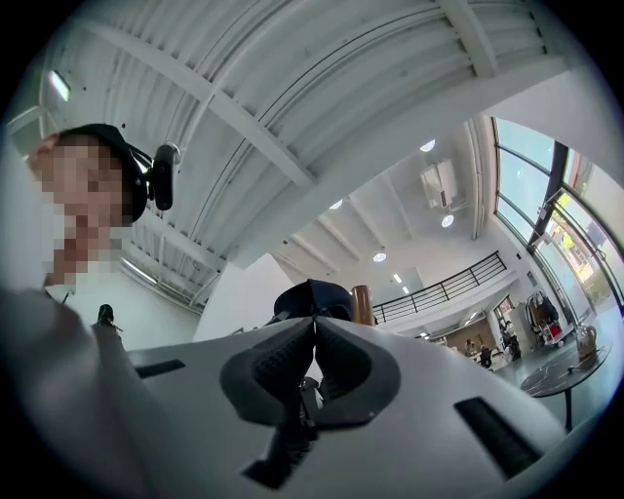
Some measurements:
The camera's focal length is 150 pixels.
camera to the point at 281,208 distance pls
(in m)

1.360

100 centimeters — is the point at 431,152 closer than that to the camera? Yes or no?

No.

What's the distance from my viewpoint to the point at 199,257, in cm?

193.9

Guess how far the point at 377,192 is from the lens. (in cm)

423.1

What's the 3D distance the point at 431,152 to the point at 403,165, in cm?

90.9

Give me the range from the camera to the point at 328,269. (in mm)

7165

